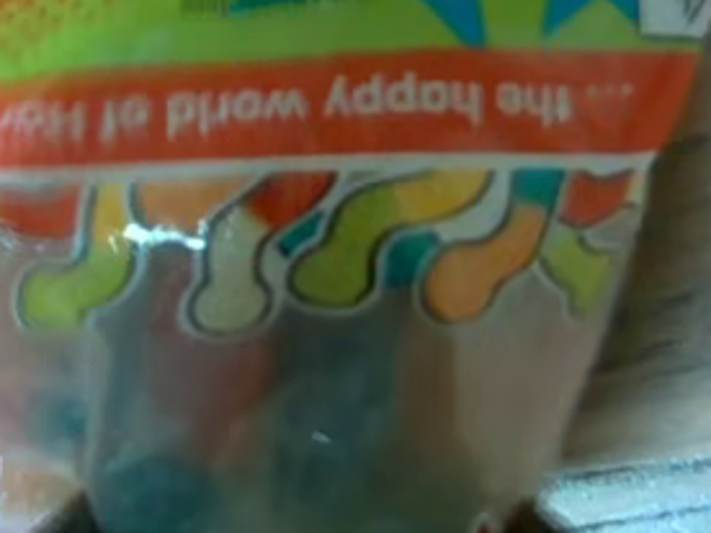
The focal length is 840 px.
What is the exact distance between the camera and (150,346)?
8.2 centimetres

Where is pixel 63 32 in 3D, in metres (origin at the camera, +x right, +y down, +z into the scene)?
(-0.029, -0.024, 0.081)

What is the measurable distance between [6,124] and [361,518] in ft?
0.17

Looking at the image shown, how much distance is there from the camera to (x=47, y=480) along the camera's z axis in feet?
0.30

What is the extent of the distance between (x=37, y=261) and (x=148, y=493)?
0.086ft

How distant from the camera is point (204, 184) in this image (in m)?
0.08

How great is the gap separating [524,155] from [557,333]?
20mm

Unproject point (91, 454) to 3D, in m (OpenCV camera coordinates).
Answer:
(-0.028, 0.020, 0.087)

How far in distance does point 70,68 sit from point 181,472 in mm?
42

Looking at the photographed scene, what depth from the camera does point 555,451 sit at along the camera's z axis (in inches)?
4.04

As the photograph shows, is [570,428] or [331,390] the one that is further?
[570,428]

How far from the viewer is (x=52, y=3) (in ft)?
0.27

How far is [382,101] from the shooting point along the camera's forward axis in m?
0.08

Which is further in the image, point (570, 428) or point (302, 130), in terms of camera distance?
point (570, 428)

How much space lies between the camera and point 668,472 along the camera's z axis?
0.10 m

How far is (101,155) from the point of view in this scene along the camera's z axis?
8.0cm

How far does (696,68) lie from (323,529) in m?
0.06

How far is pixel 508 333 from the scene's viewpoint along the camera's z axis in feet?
0.28

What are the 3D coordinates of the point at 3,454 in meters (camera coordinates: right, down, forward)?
(-0.041, 0.022, 0.095)

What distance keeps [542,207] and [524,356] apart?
1.6cm
